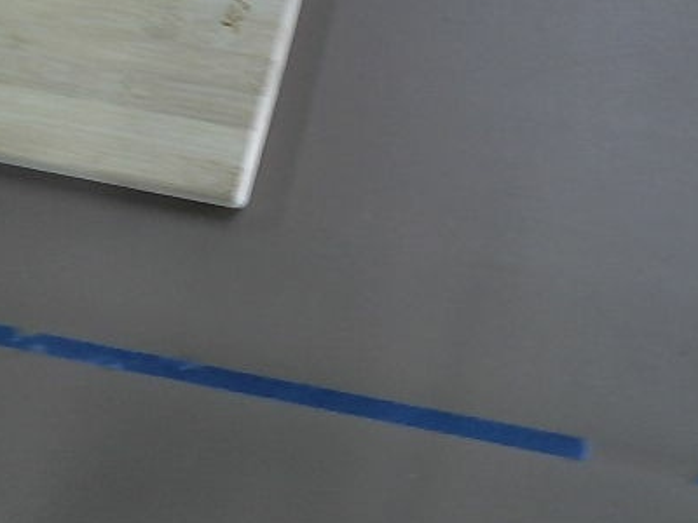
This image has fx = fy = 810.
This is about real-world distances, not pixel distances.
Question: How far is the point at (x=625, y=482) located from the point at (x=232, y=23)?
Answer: The Euclidean distance from the point at (x=625, y=482) to the point at (x=232, y=23) measures 0.290 m.

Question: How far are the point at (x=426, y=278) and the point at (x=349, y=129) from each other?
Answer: From the point at (x=426, y=278) to the point at (x=349, y=129) it is 0.085 m.

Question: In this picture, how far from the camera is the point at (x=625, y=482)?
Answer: The distance from the camera to the point at (x=625, y=482) is 0.371 m.

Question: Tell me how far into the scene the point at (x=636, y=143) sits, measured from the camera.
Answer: Along the camera's viewing axis, the point at (x=636, y=143) is 0.398 m out.

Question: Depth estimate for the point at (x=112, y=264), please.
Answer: Measured from the camera, the point at (x=112, y=264) is 0.402 m away.

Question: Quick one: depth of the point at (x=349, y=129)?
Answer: Relative to the camera, the point at (x=349, y=129) sits at a depth of 0.408 m.

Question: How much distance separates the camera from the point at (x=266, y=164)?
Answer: From the viewpoint of this photo, the point at (x=266, y=164) is 0.407 m away.

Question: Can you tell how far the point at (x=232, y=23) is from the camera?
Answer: Measured from the camera, the point at (x=232, y=23) is 0.403 m away.

